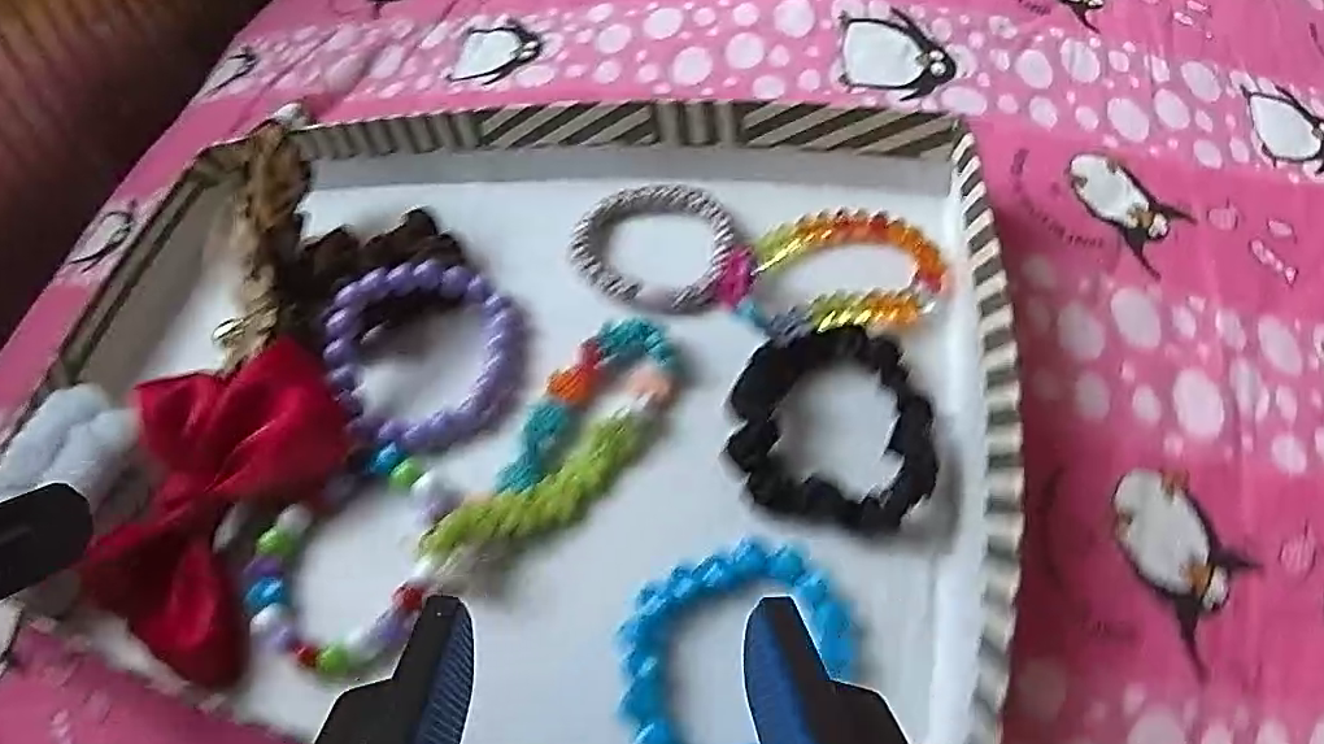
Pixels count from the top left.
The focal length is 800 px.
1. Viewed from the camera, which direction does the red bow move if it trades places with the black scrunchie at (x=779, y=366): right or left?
right
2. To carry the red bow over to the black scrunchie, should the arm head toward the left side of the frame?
no
